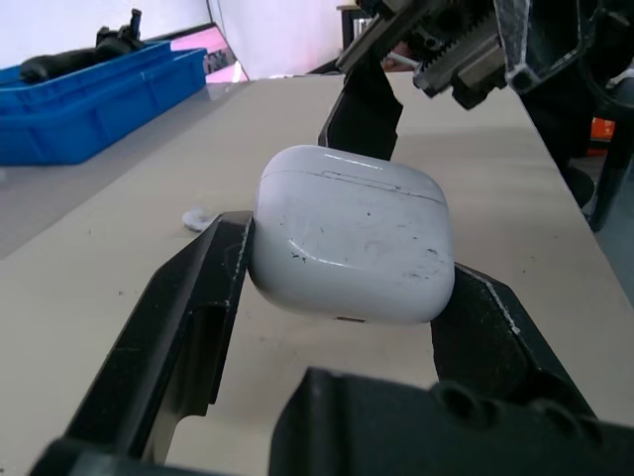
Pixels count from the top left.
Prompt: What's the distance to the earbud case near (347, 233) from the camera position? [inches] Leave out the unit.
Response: 3.4

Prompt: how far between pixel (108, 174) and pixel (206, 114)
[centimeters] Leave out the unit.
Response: 19.7

